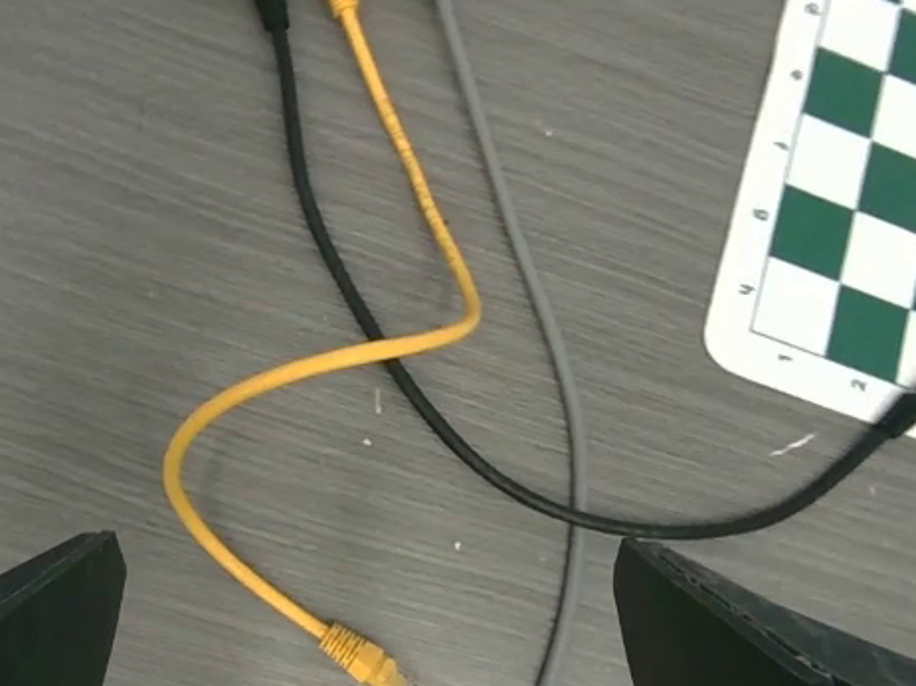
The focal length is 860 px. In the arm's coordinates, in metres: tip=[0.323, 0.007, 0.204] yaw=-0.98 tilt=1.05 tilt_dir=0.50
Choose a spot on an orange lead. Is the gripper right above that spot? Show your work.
Orange lead: pixel (424, 198)
Going straight down, the gripper lands at: (296, 581)
Error right in the image ≈ 0.050 m
Error up in the image ≈ 0.158 m
Image right, in the arm's axes = (cos(yaw), sin(yaw)) = (cos(-0.98), sin(-0.98)) = (0.557, -0.830)
Image up, in the arm's axes = (-sin(yaw), cos(yaw)) = (0.830, 0.557)
Move = error right · image right + error up · image up = 0.050 · (0.557, -0.830) + 0.158 · (0.830, 0.557) = (0.159, 0.047) m
New position = tip + move = (0.323, 0.007) + (0.159, 0.047) = (0.482, 0.054) m
Length of the move = √(0.159² + 0.047²) = 0.166 m
Lined up (within 0.02 m)? 0.166 ≥ 0.02, so no
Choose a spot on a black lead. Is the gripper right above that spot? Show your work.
Black lead: pixel (321, 238)
Going straight down, the gripper lands at: (296, 581)
Error right in the image ≈ 0.007 m
Error up in the image ≈ 0.138 m
Image right, in the arm's axes = (cos(yaw), sin(yaw)) = (cos(-0.98), sin(-0.98)) = (0.557, -0.830)
Image up, in the arm's axes = (-sin(yaw), cos(yaw)) = (0.830, 0.557)
Move = error right · image right + error up · image up = 0.007 · (0.557, -0.830) + 0.138 · (0.830, 0.557) = (0.118, 0.071) m
New position = tip + move = (0.323, 0.007) + (0.118, 0.071) = (0.441, 0.078) m
Length of the move = √(0.118² + 0.071²) = 0.138 m
Lined up (within 0.02 m)? 0.138 ≥ 0.02, so no
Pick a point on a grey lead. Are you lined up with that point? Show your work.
Grey lead: pixel (531, 279)
Going straight down, the gripper lands at: (296, 581)
Error right in the image ≈ 0.096 m
Error up in the image ≈ 0.126 m
Image right, in the arm's axes = (cos(yaw), sin(yaw)) = (cos(-0.98), sin(-0.98)) = (0.557, -0.830)
Image up, in the arm's axes = (-sin(yaw), cos(yaw)) = (0.830, 0.557)
Move = error right · image right + error up · image up = 0.096 · (0.557, -0.830) + 0.126 · (0.830, 0.557) = (0.158, -0.009) m
New position = tip + move = (0.323, 0.007) + (0.158, -0.009) = (0.481, -0.002) m
Length of the move = √(0.158² + (-0.009)²) = 0.158 m
Lined up (within 0.02 m)? 0.158 ≥ 0.02, so no
